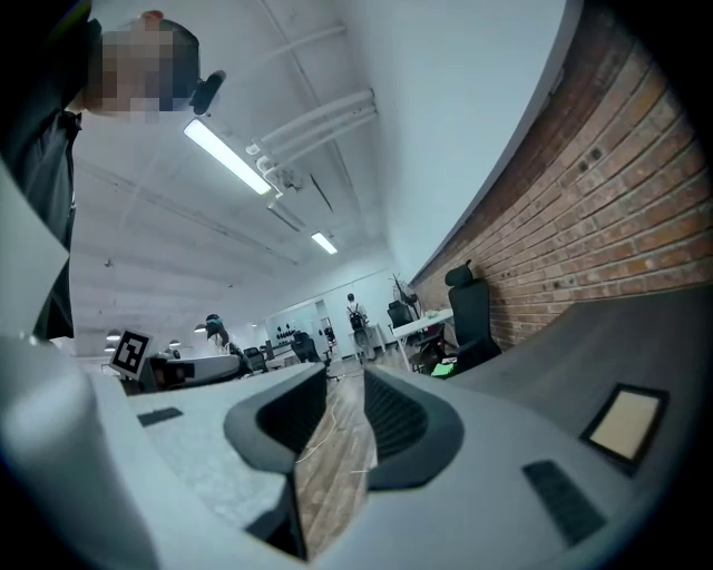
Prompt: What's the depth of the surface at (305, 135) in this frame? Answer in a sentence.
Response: Seen from the camera, the surface at (305, 135) lies at a depth of 128.4 centimetres.

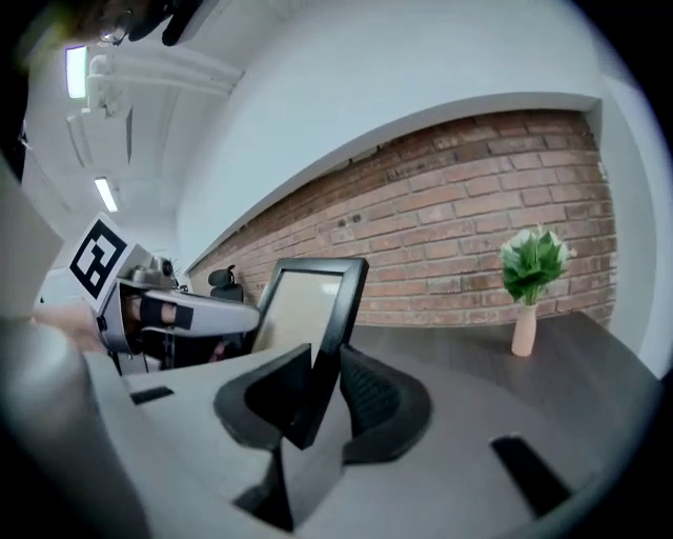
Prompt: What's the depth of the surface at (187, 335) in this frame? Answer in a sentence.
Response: Seen from the camera, the surface at (187, 335) lies at a depth of 10.1 centimetres.

